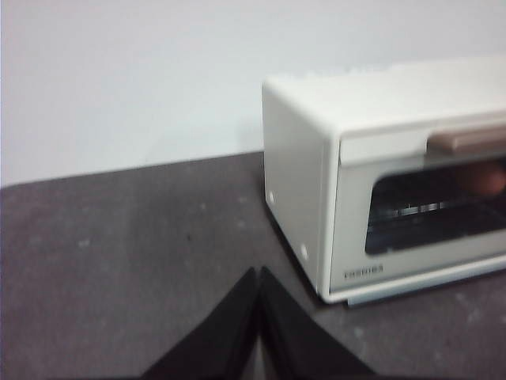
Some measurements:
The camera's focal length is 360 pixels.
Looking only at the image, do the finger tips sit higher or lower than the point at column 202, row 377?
higher
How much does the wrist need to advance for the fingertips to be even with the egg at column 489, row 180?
about 8.1 inches
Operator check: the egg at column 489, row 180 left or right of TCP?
right
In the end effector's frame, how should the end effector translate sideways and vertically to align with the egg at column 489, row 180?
right by 8.2 inches, down by 1.4 inches
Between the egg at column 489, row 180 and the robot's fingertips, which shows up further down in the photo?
the robot's fingertips
